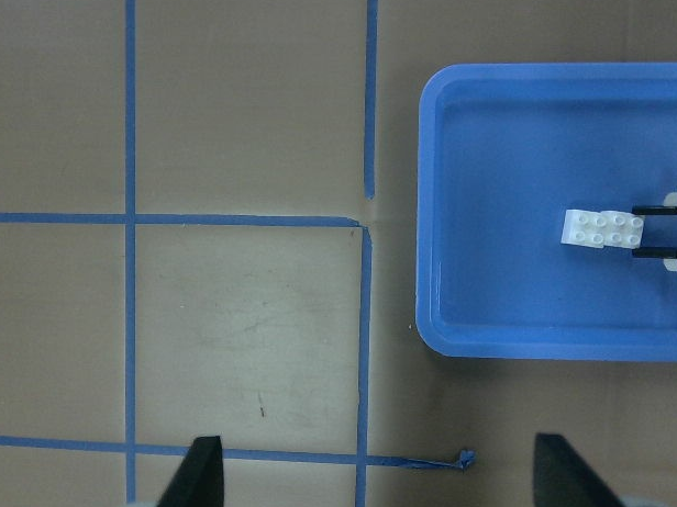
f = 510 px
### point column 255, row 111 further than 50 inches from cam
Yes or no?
no

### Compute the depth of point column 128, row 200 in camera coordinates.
~20.4 inches

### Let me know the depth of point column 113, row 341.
~20.7 inches

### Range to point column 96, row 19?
~20.1 inches

